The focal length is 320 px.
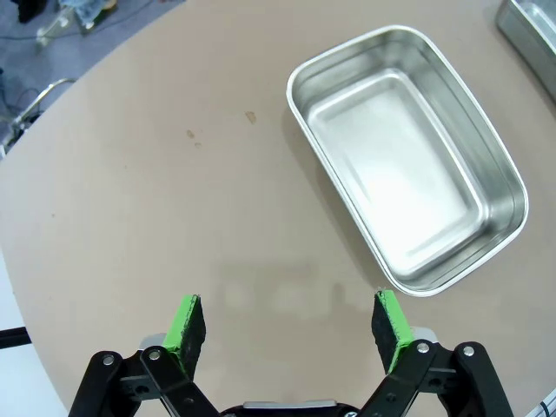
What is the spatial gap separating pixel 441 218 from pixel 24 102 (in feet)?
7.475

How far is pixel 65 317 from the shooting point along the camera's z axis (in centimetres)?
27.8

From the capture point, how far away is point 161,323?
10.28 inches

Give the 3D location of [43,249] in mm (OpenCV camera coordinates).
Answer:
(-270, 42, 292)

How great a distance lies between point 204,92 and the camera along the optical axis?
0.281 m

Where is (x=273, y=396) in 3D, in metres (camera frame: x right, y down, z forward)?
(-0.004, 0.157, 0.239)

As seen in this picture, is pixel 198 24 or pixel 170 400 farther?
pixel 198 24

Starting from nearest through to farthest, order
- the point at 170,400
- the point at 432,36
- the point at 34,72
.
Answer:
1. the point at 170,400
2. the point at 432,36
3. the point at 34,72

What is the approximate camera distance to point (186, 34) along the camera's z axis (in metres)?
0.294

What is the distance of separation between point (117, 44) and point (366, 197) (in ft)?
5.682

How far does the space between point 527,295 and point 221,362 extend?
28.2 centimetres

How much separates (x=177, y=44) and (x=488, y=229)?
0.351m

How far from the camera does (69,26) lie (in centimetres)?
150.8

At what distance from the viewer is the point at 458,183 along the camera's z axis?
236 mm

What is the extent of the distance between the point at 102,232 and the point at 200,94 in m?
0.166

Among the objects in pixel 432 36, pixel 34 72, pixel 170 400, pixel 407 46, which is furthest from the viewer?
pixel 34 72

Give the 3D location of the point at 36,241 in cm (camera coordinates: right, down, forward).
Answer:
(-28.6, 3.4, 29.6)

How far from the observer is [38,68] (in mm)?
1501

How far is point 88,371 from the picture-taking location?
0.079 m

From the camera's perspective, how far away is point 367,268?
0.241 metres

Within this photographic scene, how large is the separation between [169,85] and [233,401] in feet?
1.006

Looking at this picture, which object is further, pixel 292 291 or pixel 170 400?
pixel 292 291

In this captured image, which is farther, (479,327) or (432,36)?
(432,36)
